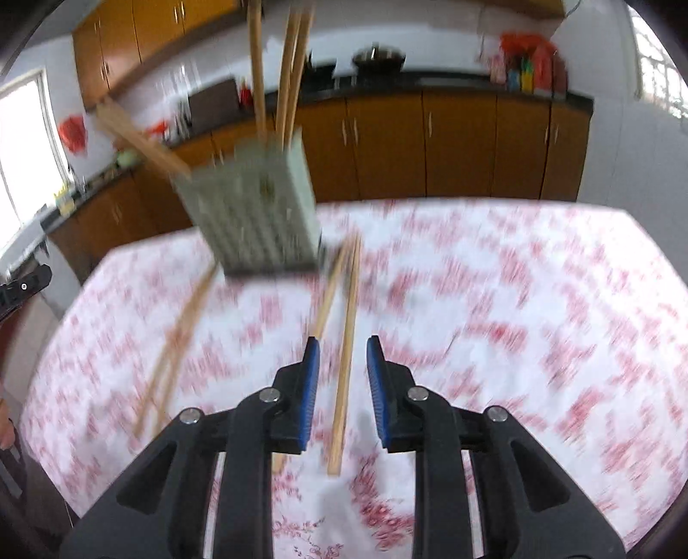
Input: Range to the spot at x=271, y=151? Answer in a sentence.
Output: It's roughly 192 mm from the lens.
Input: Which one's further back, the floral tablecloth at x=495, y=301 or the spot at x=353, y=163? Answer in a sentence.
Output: The spot at x=353, y=163 is farther.
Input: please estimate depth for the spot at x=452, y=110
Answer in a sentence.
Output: The camera is 1042 mm from the spot at x=452, y=110.
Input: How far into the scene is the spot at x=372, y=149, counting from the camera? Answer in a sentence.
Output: It's 1245 mm away.
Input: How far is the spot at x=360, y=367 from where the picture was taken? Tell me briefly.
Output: Depth: 203 mm.
